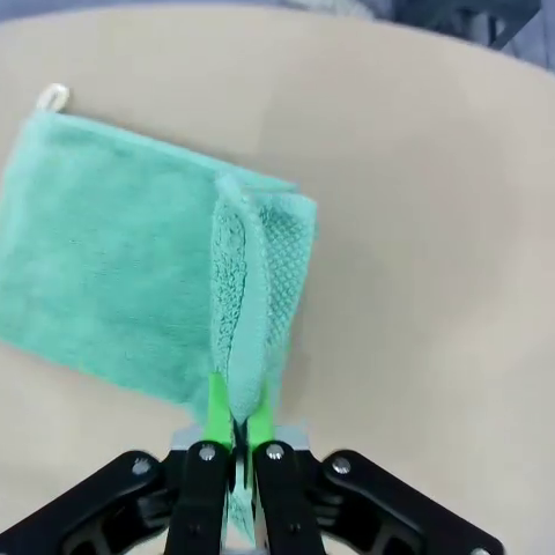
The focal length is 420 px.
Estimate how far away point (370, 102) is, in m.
0.26
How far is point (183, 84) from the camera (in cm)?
26.4
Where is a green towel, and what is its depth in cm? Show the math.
Pixel: (142, 265)
Opposite edges: (110, 381), (185, 149)
Size in the image = √((185 - 110)² + (381 - 149)²) = 244 px
True size ≈ 17.2 cm
Depth = focal length · true size / size in the image = 420 · 17.2 / 244 = 29.6 cm
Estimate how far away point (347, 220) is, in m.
0.28
